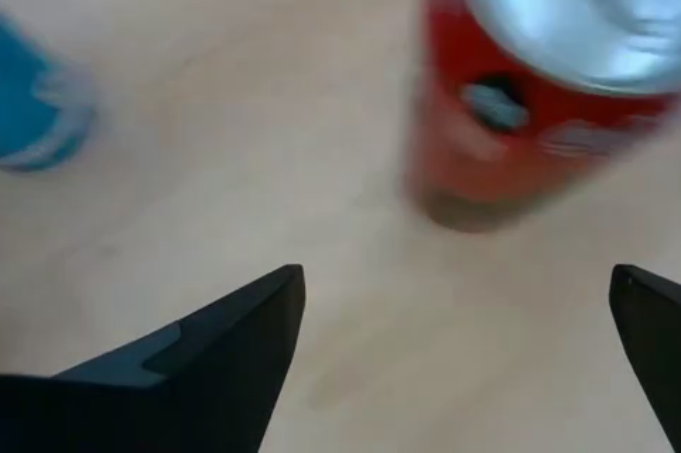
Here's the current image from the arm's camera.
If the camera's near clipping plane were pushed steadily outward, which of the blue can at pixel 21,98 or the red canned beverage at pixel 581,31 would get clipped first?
the red canned beverage
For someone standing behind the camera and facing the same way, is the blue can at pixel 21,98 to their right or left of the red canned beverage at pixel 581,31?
left
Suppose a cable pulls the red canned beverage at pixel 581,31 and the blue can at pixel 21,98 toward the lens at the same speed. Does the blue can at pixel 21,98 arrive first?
no
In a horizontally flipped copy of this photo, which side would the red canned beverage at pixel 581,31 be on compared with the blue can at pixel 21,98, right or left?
left
